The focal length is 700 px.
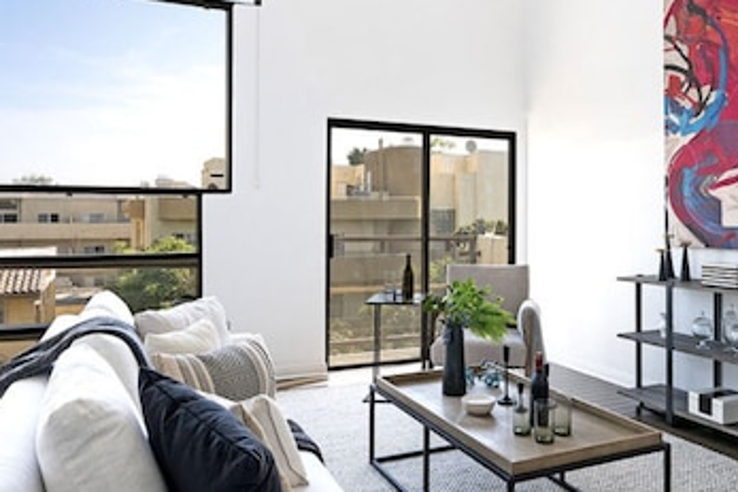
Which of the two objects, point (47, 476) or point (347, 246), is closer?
point (47, 476)

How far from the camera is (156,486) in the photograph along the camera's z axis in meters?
1.67

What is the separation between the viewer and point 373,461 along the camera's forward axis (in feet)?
11.9

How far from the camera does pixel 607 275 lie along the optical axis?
5297 mm

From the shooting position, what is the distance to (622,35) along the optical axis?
5.05 meters

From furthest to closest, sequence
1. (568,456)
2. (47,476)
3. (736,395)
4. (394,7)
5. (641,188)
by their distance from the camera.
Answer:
1. (394,7)
2. (641,188)
3. (736,395)
4. (568,456)
5. (47,476)

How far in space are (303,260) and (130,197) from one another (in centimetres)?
132

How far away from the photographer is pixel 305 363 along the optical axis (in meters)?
5.68

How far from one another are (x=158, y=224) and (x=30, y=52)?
1.42 meters

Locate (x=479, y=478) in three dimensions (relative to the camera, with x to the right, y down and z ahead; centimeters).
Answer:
(54, 110, 338)

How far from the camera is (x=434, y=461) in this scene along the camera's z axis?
3646mm

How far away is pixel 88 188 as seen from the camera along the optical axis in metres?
5.20

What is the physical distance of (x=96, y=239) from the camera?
5258mm

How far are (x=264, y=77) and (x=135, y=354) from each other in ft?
10.4

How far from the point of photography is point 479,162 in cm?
635

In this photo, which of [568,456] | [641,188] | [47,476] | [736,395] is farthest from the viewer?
[641,188]

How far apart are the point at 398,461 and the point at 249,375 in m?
1.11

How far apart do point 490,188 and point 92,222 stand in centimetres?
328

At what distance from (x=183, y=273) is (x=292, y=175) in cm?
108

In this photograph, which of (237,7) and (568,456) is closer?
(568,456)

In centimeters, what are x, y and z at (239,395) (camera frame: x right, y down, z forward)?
(-49, 58, 290)

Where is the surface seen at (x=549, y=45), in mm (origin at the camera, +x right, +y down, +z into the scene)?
(1593, -1761, 5926)
